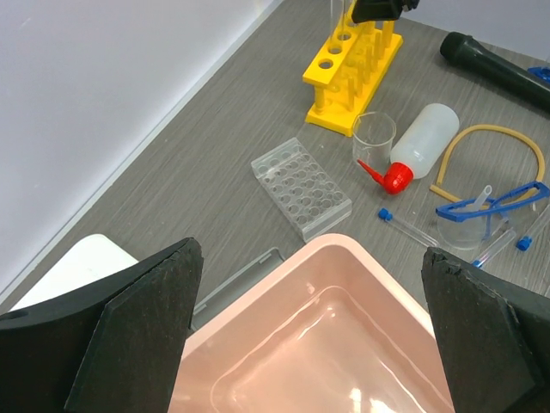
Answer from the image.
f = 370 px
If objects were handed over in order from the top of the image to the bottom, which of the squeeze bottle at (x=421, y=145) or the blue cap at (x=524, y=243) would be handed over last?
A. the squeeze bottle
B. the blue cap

B

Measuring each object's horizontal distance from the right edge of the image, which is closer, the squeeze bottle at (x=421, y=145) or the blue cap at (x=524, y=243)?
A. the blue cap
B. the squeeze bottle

A

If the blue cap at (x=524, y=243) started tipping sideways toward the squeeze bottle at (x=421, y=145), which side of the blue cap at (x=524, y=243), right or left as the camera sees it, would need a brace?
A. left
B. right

A

